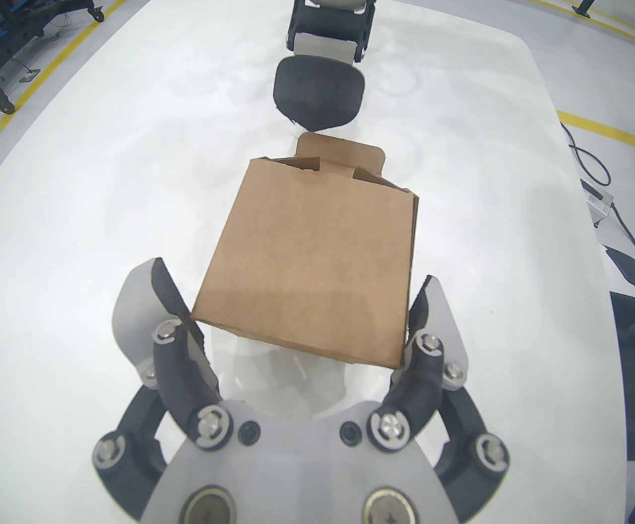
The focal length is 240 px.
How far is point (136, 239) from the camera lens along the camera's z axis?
7.30 inches

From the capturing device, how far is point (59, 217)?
0.624 ft

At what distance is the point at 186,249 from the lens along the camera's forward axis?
7.25 inches

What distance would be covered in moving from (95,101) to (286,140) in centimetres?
22.1

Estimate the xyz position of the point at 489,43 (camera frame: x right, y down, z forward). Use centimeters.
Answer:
(27.7, -33.1, 31.5)

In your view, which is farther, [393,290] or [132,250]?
[132,250]

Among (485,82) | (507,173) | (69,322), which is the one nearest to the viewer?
(69,322)

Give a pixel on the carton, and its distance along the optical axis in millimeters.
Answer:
(318, 264), 98 millimeters

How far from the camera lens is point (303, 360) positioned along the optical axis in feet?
0.52

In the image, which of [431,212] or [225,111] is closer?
[431,212]

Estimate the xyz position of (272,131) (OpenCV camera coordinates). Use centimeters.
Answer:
(-3.1, -13.2, 23.0)

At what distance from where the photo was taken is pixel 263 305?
0.299ft

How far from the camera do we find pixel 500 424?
14.9 centimetres

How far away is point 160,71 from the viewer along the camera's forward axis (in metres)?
0.26

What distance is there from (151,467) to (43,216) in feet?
0.80

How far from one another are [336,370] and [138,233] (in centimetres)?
18.5

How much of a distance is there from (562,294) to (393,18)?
1.363 ft

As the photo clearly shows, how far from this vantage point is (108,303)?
167mm
